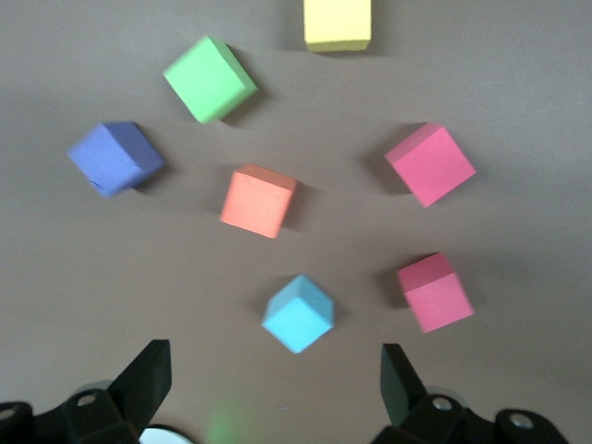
(1) To avoid crossing, the arm entering from the image's left edge should take which object, the purple block at (116,156) or the green block at (208,79)?
Solution: the purple block
(2) If the gripper's shell got scuffed by the purple block at (116,156), which side, left or right in the camera's view, would the scuff most likely be on?
Solution: left
(3) Splitting the image with a vertical line between the yellow block at (338,25) and the green block at (208,79), is the green block at (208,79) in the right or left part?
Solution: left
(4) In image coordinates where y increases downward, which object has the smaller y value: the green block at (208,79) or the red block at (260,191)?
Solution: the green block
